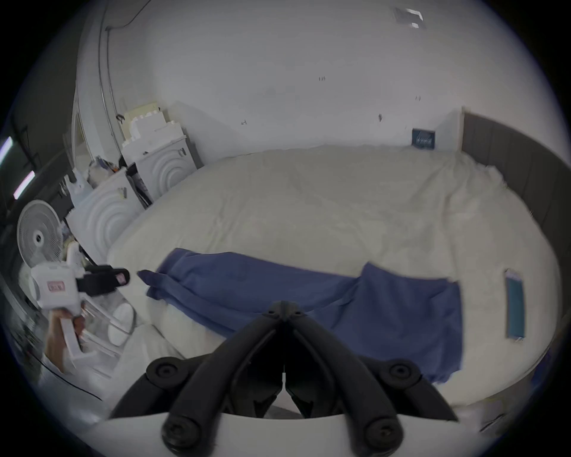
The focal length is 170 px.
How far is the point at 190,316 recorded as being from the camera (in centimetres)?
26.8

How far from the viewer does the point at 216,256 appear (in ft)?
1.160

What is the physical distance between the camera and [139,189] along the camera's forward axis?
97.4 centimetres

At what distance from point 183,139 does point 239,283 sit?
155.1 centimetres

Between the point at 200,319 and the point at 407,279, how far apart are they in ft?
1.200

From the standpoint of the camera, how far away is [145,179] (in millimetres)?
943

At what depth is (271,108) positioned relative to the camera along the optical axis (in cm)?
100.0

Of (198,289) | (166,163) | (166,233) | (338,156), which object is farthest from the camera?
(166,163)

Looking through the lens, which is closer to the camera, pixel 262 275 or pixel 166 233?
pixel 262 275

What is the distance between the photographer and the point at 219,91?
3.247 ft

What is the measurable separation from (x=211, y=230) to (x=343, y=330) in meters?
0.440

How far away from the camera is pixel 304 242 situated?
0.360 metres

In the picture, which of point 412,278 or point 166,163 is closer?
point 412,278

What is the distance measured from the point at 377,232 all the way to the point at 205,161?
1.679 metres

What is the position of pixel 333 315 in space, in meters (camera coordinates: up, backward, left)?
(-0.121, -0.212, -0.067)

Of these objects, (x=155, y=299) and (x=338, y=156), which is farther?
(x=338, y=156)

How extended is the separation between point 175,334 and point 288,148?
124.2 cm

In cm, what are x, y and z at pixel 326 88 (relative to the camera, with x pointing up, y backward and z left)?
(87.9, -80.2, -25.9)

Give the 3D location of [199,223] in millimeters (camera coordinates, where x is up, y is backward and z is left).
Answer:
(17, -528, 292)

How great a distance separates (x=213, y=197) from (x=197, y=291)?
46.7cm

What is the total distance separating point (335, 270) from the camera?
29.3 centimetres

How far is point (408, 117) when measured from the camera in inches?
28.37

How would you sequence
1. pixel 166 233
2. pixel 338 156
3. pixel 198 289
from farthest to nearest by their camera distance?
1. pixel 338 156
2. pixel 166 233
3. pixel 198 289
